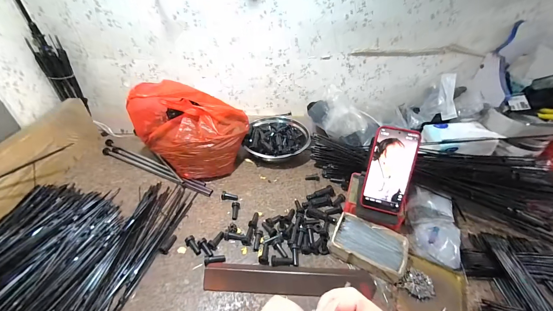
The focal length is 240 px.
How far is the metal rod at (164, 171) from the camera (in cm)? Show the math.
Edge pixels: (104, 147), (213, 191)
True size parallel to the image plane ≈ 31.2 cm
Apparent size = √((213 − 104)² + (191 − 147)²) = 118 px
Depth = focal length × true size ÷ apparent size = 240 × 31.2 ÷ 118 = 63.5 cm
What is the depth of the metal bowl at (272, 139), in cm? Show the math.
Edge pixels: (243, 141), (311, 141)
True size parallel to the image plane ≈ 19.7 cm
Apparent size = 311 − 243 = 68 px
Depth = focal length × true size ÷ apparent size = 240 × 19.7 ÷ 68 = 69.5 cm
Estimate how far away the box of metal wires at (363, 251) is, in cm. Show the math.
Edge pixels: (333, 231), (407, 265)
True size parallel to the image plane ≈ 15.5 cm
Apparent size = √((407 − 333)² + (265 − 231)²) = 81 px
Depth = focal length × true size ÷ apparent size = 240 × 15.5 ÷ 81 = 45.9 cm
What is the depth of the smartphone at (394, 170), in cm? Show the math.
Edge pixels: (399, 127), (381, 211)
True size parallel to the image plane ≈ 16.7 cm
Apparent size = √((399 − 381)² + (211 − 127)²) = 86 px
Depth = focal length × true size ÷ apparent size = 240 × 16.7 ÷ 86 = 46.6 cm
